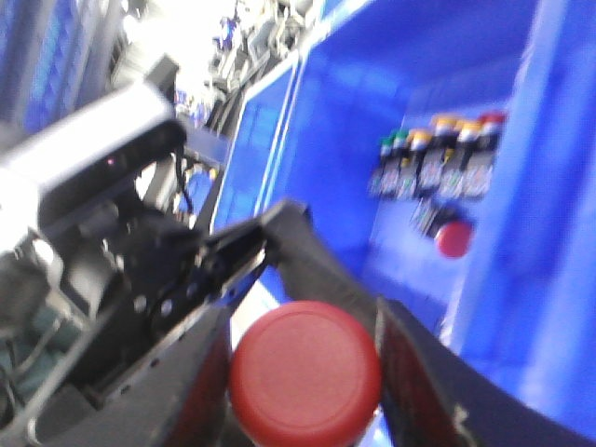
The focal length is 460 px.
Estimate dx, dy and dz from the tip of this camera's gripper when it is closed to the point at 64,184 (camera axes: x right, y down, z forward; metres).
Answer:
(-0.088, -0.042, 0.053)

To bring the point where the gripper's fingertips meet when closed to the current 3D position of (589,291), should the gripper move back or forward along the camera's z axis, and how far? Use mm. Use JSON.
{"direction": "forward", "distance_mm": 44}

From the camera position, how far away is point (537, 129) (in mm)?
209

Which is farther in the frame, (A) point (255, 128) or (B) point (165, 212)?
(A) point (255, 128)

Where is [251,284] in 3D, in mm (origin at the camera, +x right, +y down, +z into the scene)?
(-22, 37, 235)

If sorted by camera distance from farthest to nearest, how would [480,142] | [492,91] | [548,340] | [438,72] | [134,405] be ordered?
1. [438,72]
2. [492,91]
3. [480,142]
4. [548,340]
5. [134,405]

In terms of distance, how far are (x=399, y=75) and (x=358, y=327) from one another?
54.8 cm

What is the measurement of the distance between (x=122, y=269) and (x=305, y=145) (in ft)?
1.440

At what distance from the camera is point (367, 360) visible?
0.339ft

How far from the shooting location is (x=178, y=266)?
21.1cm

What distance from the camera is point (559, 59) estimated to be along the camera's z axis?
20.8cm

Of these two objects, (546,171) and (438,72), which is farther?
(438,72)

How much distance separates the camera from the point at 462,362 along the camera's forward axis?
3.31 inches

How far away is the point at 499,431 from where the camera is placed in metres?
0.063

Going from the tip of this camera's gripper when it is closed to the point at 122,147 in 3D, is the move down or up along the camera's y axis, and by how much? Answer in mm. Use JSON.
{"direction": "up", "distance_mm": 57}

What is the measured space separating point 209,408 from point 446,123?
46.3 cm

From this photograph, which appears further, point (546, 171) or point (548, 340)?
point (546, 171)

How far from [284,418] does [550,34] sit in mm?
204

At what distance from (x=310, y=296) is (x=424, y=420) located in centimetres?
13.3

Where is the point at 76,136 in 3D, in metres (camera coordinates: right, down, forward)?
(-0.084, -0.029, 0.177)

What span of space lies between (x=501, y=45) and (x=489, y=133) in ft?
0.294

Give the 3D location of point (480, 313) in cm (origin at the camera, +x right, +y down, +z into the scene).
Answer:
(8.6, 4.6, 21.3)

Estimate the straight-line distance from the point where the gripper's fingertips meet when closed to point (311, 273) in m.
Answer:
0.095

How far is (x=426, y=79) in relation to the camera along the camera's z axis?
589 mm

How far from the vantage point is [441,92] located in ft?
1.869

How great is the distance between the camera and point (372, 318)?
0.182 metres

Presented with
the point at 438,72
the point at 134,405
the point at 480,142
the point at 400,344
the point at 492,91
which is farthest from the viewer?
the point at 438,72
